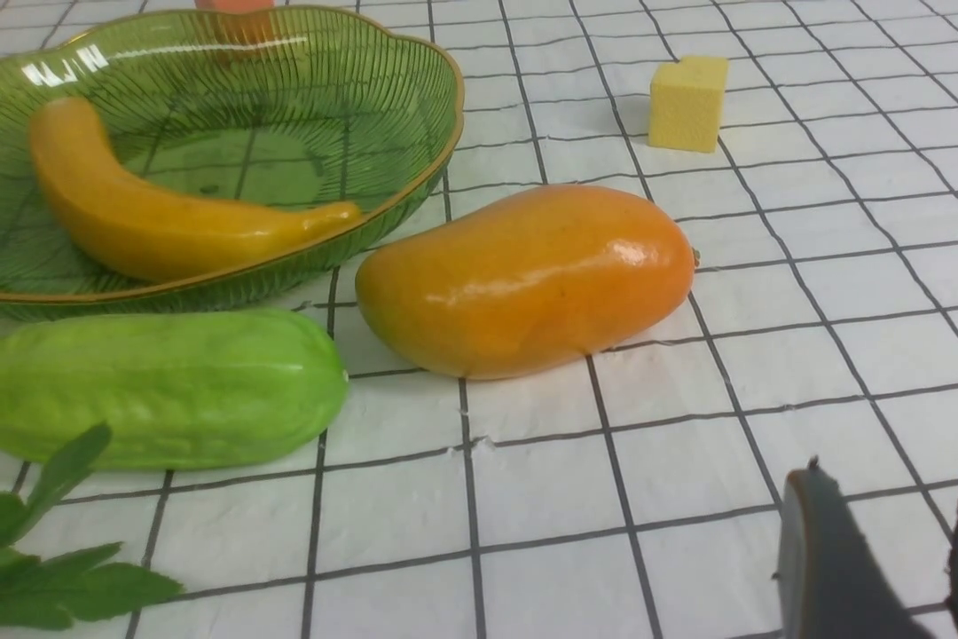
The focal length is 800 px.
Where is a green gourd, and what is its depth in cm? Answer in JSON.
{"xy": [215, 387], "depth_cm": 23.9}
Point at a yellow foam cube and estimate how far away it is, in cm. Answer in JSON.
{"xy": [687, 82], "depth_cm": 39.9}
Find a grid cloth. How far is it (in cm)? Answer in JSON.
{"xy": [897, 335], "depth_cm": 31.4}
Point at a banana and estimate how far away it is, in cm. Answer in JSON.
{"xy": [163, 236], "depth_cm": 31.2}
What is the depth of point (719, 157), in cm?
41.4
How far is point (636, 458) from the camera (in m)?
0.268
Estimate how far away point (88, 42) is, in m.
0.412
